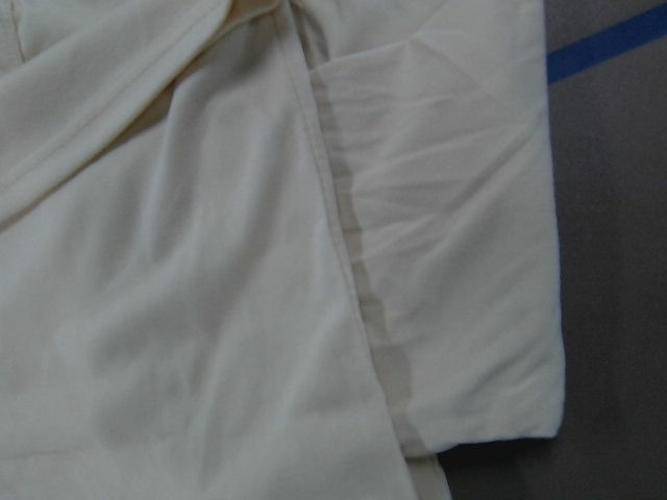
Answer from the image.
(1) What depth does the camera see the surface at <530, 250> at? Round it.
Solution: 15 centimeters
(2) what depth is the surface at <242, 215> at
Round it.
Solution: 17 centimeters
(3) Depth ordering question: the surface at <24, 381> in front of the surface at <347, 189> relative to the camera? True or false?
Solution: false
